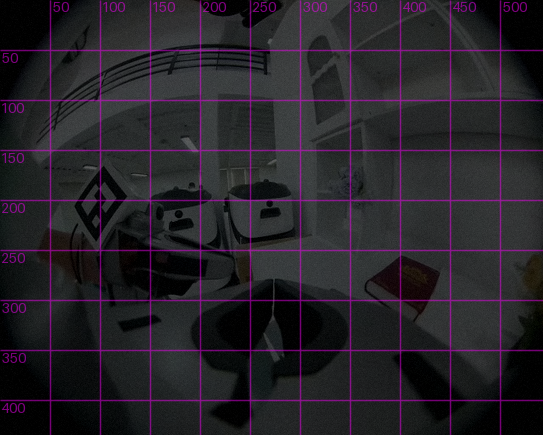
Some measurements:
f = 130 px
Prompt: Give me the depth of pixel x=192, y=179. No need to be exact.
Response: 5.0m

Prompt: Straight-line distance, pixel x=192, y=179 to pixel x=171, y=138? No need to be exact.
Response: 2.6m

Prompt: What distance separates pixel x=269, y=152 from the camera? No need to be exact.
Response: 4.4m

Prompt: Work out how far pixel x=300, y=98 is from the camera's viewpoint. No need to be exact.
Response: 0.9m

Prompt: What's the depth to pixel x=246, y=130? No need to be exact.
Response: 2.9m

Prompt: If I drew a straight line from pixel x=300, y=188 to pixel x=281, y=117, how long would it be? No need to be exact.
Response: 1.0m

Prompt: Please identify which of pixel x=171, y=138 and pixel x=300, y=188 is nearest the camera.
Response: pixel x=300, y=188

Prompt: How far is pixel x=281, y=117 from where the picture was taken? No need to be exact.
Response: 1.4m

